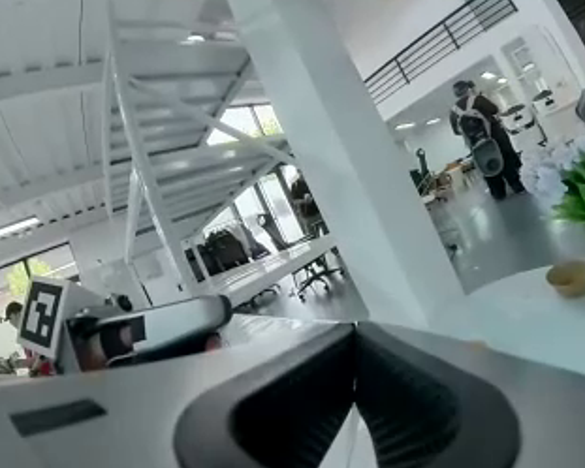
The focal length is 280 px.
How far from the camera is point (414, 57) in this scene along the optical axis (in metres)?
4.789

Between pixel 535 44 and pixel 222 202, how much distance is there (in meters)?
4.168

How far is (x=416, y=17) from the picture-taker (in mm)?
4334

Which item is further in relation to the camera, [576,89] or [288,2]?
[576,89]

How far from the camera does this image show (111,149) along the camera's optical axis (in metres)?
1.295

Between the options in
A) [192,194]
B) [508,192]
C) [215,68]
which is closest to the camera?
[215,68]

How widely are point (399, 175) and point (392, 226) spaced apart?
0.182 metres

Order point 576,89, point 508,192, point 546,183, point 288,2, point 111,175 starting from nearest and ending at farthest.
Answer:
point 546,183, point 288,2, point 111,175, point 576,89, point 508,192

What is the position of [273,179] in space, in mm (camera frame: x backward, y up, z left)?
(-4760, 905, 331)

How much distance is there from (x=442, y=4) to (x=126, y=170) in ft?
19.860

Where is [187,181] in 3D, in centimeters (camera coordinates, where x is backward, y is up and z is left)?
(-107.4, 19.0, 40.7)

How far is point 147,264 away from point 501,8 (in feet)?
25.460

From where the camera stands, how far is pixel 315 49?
2.444 ft

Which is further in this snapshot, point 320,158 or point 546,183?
point 320,158

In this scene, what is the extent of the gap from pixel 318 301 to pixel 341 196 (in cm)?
249.9

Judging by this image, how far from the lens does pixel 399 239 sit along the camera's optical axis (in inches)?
29.76

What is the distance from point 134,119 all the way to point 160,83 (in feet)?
1.605

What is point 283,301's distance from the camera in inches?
147.64

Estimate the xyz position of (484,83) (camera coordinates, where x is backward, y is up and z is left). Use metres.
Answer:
(-3.981, 2.732, -3.513)

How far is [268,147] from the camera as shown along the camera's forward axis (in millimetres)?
911

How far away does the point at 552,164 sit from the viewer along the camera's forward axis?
275mm

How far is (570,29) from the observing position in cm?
106.2

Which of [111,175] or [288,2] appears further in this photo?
[111,175]
